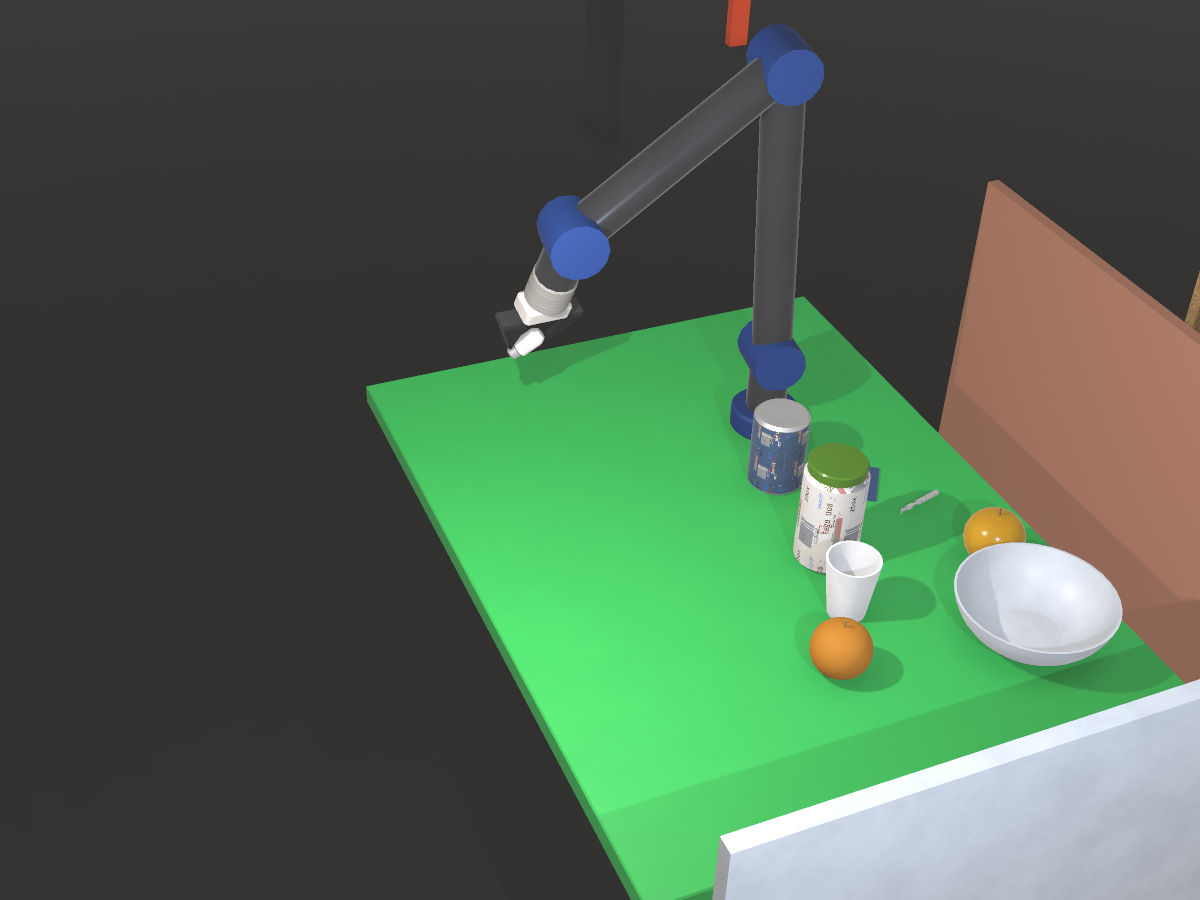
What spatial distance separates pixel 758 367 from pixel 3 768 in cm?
146.9

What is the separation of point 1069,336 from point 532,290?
37.10 inches

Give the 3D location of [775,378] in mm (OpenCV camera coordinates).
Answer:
(236, -96, 2146)

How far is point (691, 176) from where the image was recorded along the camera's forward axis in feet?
14.617

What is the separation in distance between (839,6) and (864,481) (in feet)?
12.950

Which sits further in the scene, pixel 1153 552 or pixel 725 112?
pixel 1153 552

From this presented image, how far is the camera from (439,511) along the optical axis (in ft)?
6.769

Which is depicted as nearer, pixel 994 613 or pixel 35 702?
pixel 994 613

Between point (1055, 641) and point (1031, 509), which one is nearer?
point (1055, 641)

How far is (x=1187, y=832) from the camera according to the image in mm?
1605

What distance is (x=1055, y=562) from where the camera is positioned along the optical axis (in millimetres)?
1949

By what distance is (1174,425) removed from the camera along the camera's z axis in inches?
89.23

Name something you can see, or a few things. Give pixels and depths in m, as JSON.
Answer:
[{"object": "can", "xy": [778, 446], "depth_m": 2.060}, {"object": "jar", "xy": [830, 502], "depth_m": 1.916}]

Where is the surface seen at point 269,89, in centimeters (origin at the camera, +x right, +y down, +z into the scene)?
(-99.9, -108.9, 482.1)

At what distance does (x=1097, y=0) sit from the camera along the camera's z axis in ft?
18.473

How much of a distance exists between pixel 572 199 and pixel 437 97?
10.008 feet

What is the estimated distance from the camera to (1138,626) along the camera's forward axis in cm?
244.0

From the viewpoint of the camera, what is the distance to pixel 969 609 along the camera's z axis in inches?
75.31
